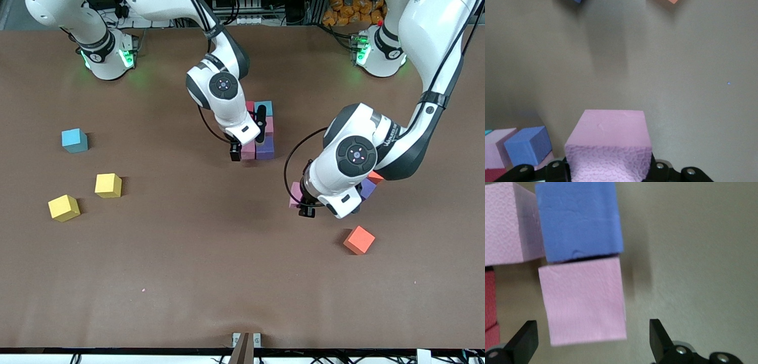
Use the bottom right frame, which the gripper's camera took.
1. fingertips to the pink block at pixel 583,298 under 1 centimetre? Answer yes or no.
no
